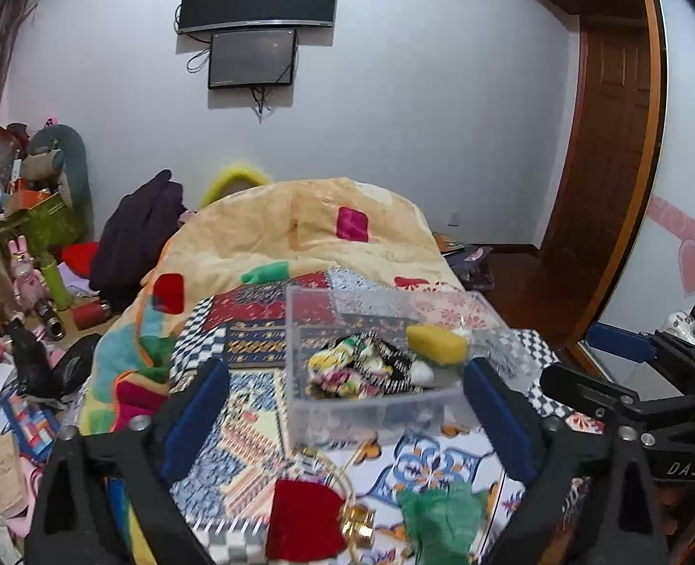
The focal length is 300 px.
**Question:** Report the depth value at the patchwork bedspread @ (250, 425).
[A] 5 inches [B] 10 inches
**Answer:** [B]

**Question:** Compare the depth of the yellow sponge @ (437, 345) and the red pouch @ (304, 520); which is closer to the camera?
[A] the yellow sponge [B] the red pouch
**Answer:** [B]

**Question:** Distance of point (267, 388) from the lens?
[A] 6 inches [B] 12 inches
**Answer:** [B]

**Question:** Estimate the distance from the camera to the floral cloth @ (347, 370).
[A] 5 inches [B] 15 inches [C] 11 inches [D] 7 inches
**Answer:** [C]

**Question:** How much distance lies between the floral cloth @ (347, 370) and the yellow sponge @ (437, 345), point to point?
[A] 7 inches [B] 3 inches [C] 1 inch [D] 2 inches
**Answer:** [B]

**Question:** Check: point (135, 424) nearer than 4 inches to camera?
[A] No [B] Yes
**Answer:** [B]

